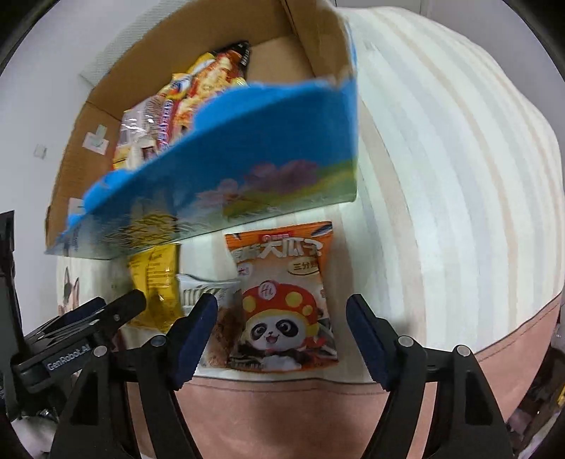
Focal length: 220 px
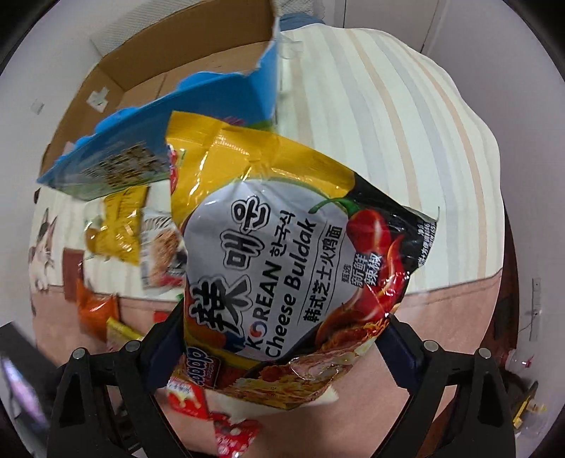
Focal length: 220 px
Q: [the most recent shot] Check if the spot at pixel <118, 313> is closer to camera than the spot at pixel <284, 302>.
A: no
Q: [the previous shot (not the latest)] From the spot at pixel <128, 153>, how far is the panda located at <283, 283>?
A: Just about 25.1 centimetres.
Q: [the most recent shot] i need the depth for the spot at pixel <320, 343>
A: Estimated at 7.9 centimetres.
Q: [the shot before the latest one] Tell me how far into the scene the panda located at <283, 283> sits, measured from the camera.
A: Around 14.7 centimetres.
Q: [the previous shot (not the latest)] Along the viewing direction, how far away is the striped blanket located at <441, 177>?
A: The striped blanket located at <441, 177> sits about 12.9 centimetres away.
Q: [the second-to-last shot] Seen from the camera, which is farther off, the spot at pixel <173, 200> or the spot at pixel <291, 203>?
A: The spot at pixel <291, 203> is further.
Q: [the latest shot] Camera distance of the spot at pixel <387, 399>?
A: Depth: 16.5 centimetres.
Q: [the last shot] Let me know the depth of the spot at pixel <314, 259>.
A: It's about 7.5 centimetres away.
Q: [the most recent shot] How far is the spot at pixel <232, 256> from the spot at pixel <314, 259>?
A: Around 2.8 centimetres, point to point.
